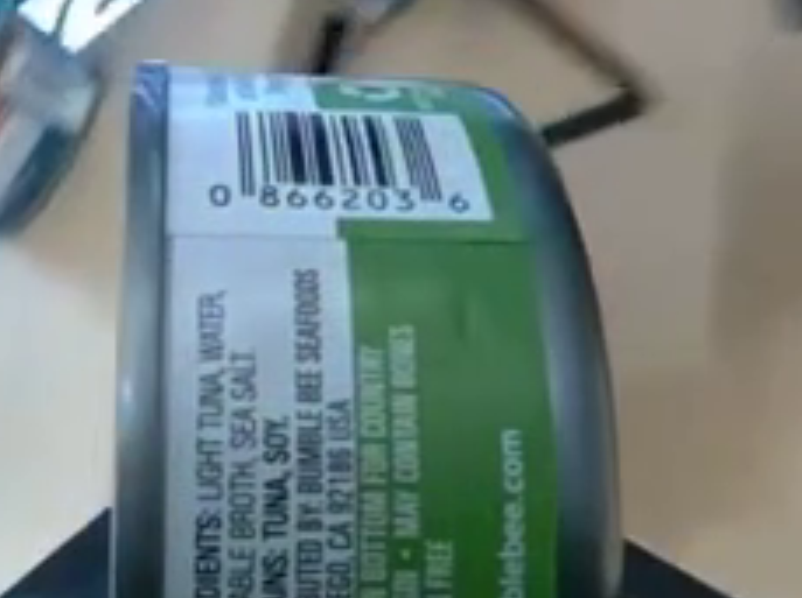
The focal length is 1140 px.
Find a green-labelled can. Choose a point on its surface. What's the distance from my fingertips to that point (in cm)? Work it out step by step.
Where the fingertips would meet: pixel (342, 534), depth ≈ 11.0 cm
Green-labelled can: pixel (372, 501), depth ≈ 7.7 cm
Forward = object depth − fingertip depth = 7.7 − 11.0 = -3.3 cm
Right of the fingertips ≈ -0.1 cm
Down from the fingertips ≈ -0.8 cm
Straight-line distance = √(forward² + right² + down²) = √((-3.3)² + (-0.1)² + (-0.8)²) = 3.4 cm
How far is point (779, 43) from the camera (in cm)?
35.9
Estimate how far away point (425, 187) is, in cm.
8.7
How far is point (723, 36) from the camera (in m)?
0.38
